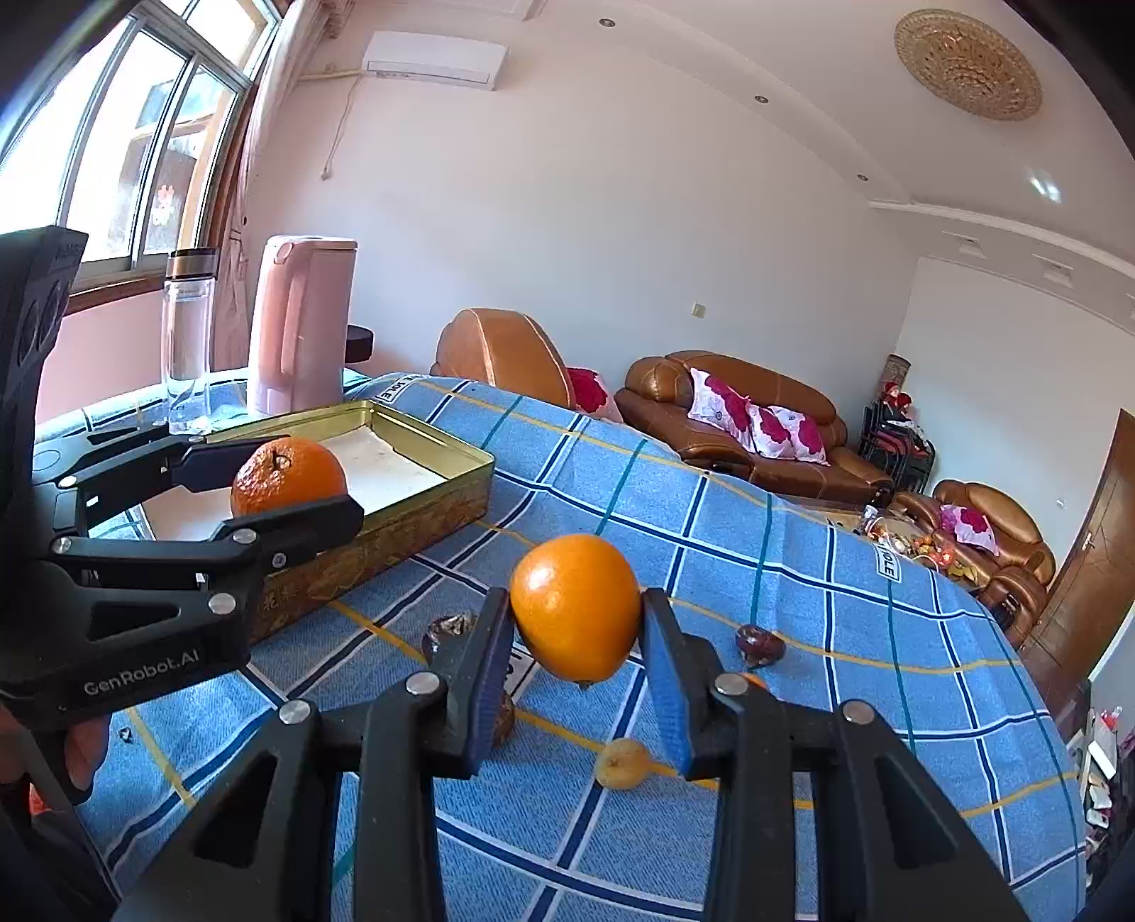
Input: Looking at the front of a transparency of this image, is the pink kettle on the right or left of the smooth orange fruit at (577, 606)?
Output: Left
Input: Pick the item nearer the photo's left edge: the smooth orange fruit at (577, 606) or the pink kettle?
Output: The pink kettle
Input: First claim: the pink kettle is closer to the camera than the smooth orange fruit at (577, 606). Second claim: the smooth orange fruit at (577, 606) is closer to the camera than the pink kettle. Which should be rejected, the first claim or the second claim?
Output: The first claim
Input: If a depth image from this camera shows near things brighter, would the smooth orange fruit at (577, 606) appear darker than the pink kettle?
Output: No
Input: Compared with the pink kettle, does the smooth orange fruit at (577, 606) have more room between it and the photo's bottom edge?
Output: No
